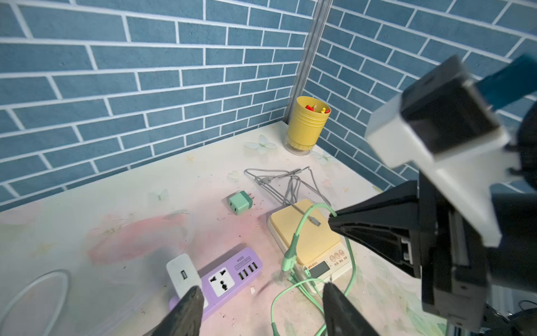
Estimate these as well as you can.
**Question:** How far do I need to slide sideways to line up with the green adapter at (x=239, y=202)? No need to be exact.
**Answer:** 5 cm to the left.

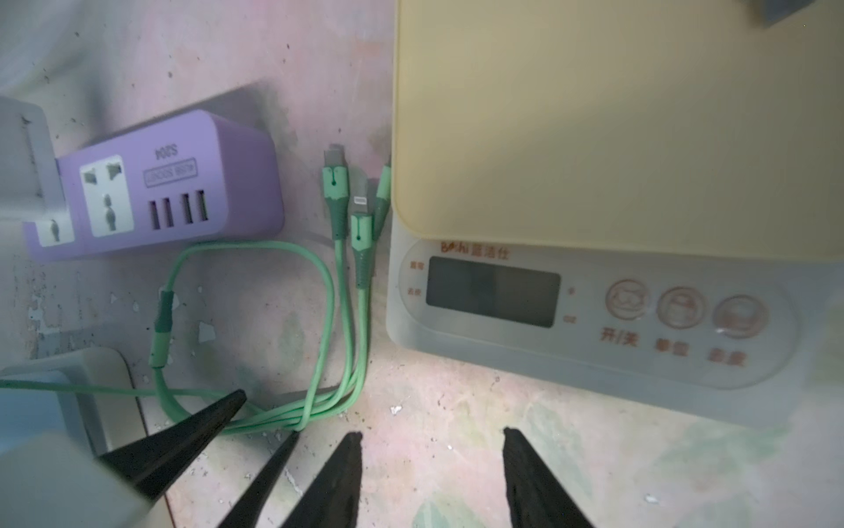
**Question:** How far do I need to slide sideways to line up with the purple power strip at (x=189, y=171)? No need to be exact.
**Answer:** 11 cm to the left.

